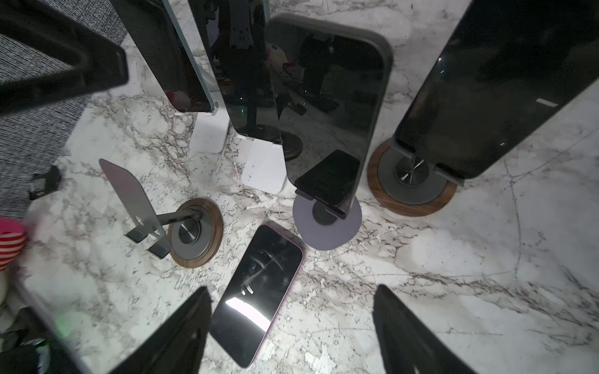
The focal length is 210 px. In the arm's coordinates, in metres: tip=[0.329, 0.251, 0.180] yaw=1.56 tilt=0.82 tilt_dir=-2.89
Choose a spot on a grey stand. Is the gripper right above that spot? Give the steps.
Grey stand: pixel (192, 220)
Going straight down, the gripper lands at: (330, 273)
Error right in the picture: about -0.196 m
Error up in the picture: about 0.063 m
Picture right, in the arm's axes = (cos(yaw), sin(yaw)) = (cos(1.56), sin(1.56)) = (0.011, 1.000)
Picture up, in the arm's axes = (-sin(yaw), cos(yaw)) = (-1.000, 0.011)
Move = error right * picture right + error up * picture up = -0.196 * (0.011, 1.000) + 0.063 * (-1.000, 0.011) = (-0.065, -0.195) m
Goal = tip + move = (0.329, 0.251) + (-0.065, -0.195) = (0.264, 0.056) m
Length of the move = sqrt((-0.065)^2 + (-0.195)^2) = 0.206 m
Lined up (within 0.02 m)? 0.206 >= 0.02, so no
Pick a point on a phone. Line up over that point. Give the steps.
Phone: pixel (265, 273)
Going straight down, the gripper lands at: (330, 273)
Error right in the picture: about -0.081 m
Error up in the picture: about -0.002 m
Picture right, in the arm's axes = (cos(yaw), sin(yaw)) = (cos(1.56), sin(1.56)) = (0.011, 1.000)
Picture up, in the arm's axes = (-sin(yaw), cos(yaw)) = (-1.000, 0.011)
Move = error right * picture right + error up * picture up = -0.081 * (0.011, 1.000) + (-0.002) * (-1.000, 0.011) = (0.001, -0.081) m
Goal = tip + move = (0.329, 0.251) + (0.001, -0.081) = (0.330, 0.170) m
Length of the move = sqrt(0.001^2 + (-0.081)^2) = 0.081 m
Lined up to begin with (within 0.02 m)? 0.081 >= 0.02, so no
